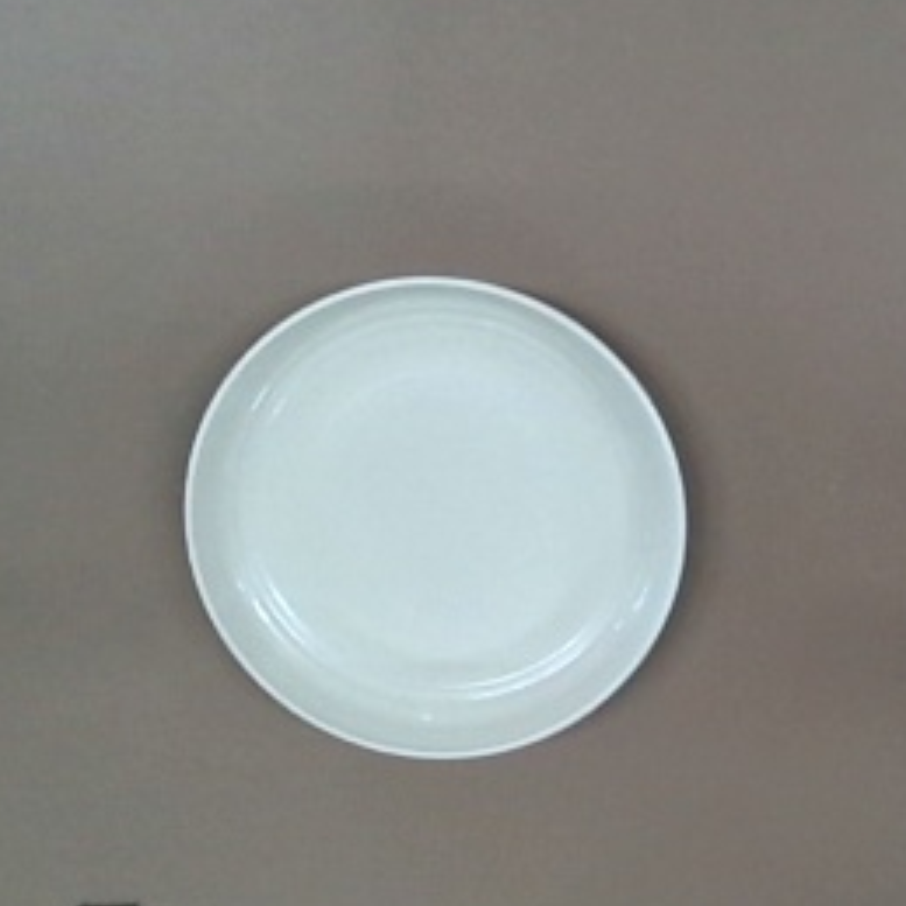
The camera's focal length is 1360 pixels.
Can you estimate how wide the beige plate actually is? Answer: About 7.9 inches
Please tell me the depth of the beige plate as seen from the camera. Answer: About 22.1 inches
